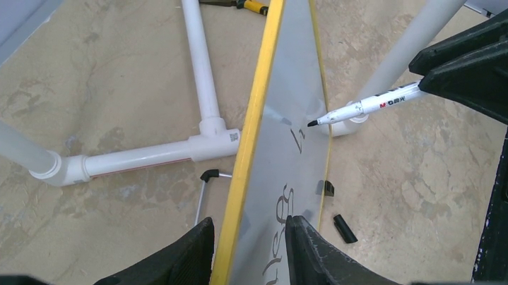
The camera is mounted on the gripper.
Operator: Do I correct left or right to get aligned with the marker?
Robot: Right.
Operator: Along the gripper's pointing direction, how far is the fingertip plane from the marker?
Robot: 7.5 cm.
